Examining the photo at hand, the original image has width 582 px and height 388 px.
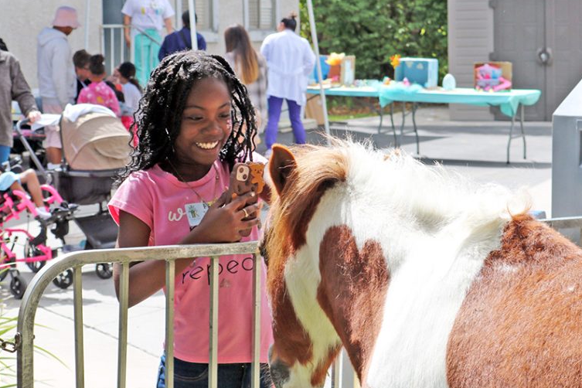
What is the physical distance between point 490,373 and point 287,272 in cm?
59

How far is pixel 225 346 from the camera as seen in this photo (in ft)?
9.25

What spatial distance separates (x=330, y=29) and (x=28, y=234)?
2070 centimetres

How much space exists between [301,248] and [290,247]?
27 millimetres

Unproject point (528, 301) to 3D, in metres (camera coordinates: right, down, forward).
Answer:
(0.41, 0.19, 1.79)

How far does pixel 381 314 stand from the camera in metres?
2.01

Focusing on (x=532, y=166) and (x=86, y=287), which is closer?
(x=86, y=287)

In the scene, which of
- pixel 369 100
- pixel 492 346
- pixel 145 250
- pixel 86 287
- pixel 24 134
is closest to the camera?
pixel 492 346

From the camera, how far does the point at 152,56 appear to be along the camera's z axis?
14564 mm

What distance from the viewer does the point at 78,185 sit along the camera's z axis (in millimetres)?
8241

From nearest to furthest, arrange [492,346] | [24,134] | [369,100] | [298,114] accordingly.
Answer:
[492,346]
[24,134]
[298,114]
[369,100]

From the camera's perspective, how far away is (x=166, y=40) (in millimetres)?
12563

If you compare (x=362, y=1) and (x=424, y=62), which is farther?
(x=362, y=1)

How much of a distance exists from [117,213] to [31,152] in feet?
21.8

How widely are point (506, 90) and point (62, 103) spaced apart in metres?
6.55

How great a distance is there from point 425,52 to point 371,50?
145cm

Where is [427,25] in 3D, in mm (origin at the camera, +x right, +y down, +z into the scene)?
(3632, -4484, 27545)

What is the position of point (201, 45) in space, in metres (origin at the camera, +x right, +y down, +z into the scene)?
(-1.18, -1.96, 13.72)

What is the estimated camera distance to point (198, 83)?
9.15 feet

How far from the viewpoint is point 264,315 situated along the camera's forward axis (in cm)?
301

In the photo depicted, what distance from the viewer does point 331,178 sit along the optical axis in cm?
213

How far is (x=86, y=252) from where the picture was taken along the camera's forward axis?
8.56 ft

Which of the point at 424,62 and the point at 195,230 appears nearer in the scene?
the point at 195,230
